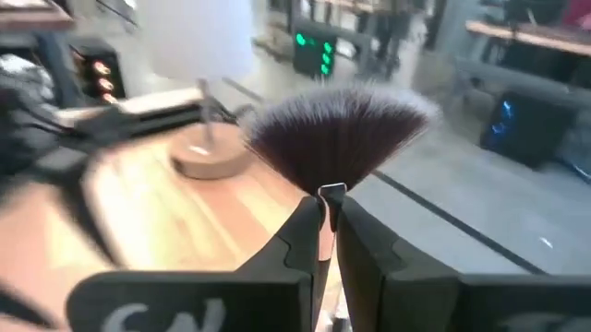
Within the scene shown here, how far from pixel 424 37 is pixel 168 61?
3.662 metres

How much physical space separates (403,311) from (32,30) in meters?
1.542

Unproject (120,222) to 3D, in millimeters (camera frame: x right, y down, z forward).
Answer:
(-230, 77, 396)

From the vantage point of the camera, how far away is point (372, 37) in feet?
9.677

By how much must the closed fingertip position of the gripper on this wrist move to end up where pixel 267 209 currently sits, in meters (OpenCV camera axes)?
(-0.050, 0.048, 0.337)

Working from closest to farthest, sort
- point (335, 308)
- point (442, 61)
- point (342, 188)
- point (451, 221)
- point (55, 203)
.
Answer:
point (342, 188), point (335, 308), point (55, 203), point (451, 221), point (442, 61)

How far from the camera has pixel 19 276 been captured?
32.1cm

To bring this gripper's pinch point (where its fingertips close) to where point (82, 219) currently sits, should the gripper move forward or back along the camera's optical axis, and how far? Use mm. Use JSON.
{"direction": "forward", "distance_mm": 84}

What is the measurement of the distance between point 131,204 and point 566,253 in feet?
6.678

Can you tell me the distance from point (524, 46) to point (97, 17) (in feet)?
13.715

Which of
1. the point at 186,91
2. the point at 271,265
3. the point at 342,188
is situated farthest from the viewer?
the point at 186,91

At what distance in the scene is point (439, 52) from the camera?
3.400 m

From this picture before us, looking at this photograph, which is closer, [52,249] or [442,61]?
[52,249]

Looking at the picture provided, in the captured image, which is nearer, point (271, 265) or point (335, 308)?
point (271, 265)

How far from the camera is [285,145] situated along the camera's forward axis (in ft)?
0.348

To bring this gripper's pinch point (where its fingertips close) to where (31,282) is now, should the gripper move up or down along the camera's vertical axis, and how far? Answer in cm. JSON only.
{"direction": "down", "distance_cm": 10.6}

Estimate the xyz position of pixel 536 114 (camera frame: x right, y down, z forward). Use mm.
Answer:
(1711, -353, 2096)

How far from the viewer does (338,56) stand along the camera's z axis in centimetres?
338.4

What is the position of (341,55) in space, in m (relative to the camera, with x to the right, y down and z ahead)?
(0.534, -1.238, 3.397)

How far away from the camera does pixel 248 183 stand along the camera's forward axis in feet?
1.617

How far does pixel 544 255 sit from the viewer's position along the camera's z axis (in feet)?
4.984

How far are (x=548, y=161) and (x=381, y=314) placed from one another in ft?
9.119

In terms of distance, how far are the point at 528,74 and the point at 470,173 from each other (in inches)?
36.81

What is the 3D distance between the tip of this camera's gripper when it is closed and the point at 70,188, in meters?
0.171

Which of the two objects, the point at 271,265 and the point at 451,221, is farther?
the point at 451,221

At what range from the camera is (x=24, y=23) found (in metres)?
1.086

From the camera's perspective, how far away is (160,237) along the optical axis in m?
0.384
